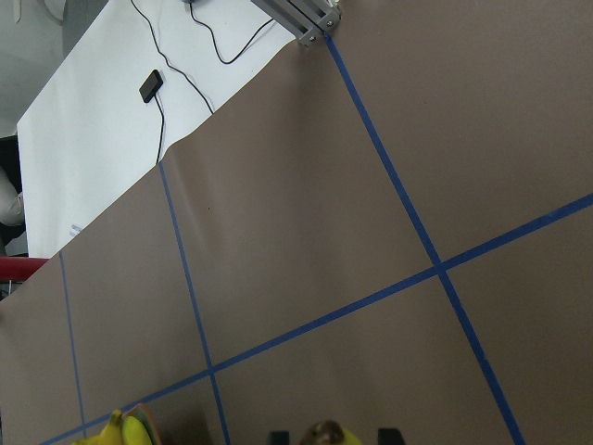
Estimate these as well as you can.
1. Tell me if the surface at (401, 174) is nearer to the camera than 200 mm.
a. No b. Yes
a
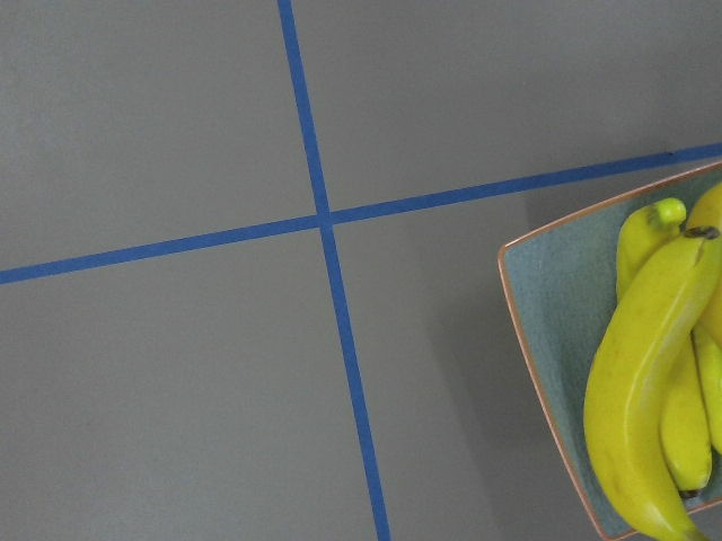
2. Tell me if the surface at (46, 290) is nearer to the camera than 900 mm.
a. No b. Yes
b
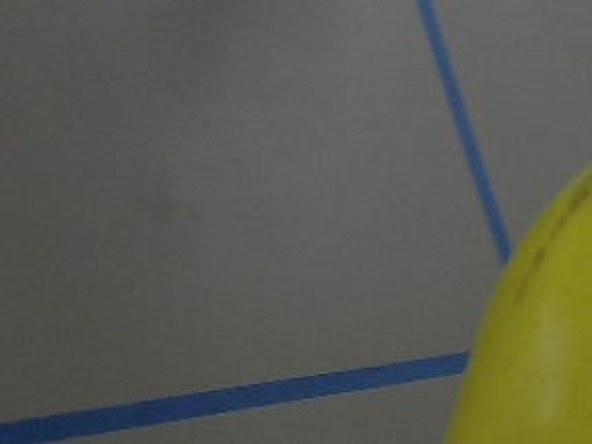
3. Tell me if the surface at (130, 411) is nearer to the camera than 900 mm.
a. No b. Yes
b
